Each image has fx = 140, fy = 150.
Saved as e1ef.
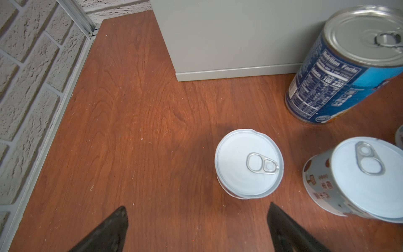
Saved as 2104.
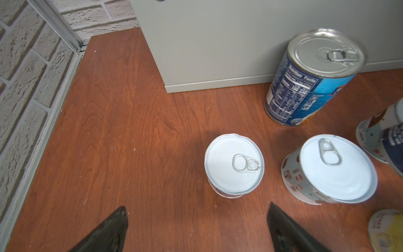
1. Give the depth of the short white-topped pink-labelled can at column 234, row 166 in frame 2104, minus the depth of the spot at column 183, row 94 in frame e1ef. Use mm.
-111
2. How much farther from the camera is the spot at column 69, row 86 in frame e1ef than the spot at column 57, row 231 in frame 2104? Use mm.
194
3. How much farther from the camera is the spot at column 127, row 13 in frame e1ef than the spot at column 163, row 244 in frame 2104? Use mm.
257
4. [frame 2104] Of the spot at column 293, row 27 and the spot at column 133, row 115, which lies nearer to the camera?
spot at column 293, row 27
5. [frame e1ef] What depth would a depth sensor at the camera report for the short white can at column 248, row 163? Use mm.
162
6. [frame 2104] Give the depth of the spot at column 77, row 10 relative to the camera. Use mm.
433
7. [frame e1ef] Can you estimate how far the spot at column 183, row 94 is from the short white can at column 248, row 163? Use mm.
188
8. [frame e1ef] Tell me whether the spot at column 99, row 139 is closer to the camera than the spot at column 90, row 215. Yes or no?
No
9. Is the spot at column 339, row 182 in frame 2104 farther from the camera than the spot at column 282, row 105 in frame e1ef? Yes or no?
No
